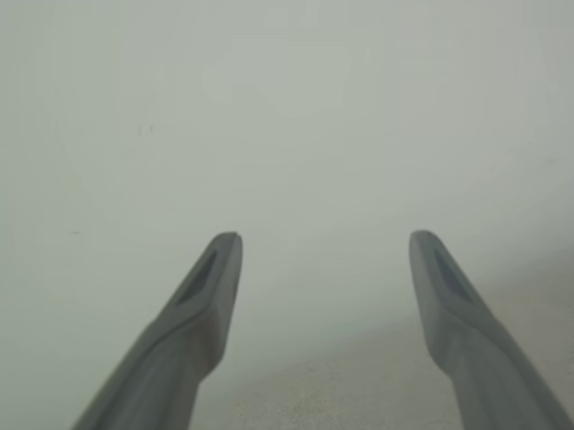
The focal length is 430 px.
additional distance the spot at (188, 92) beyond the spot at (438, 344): 41 centimetres
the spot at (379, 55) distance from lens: 51 centimetres
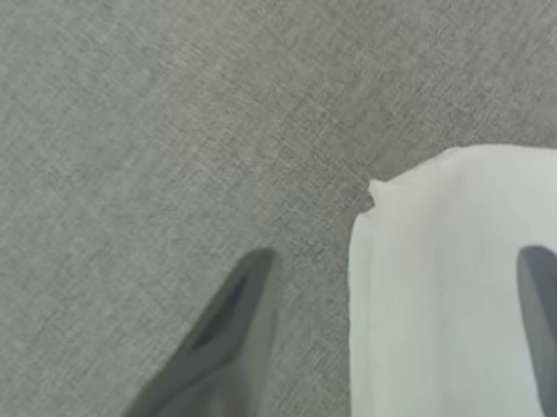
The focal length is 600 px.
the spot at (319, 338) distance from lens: 15 centimetres
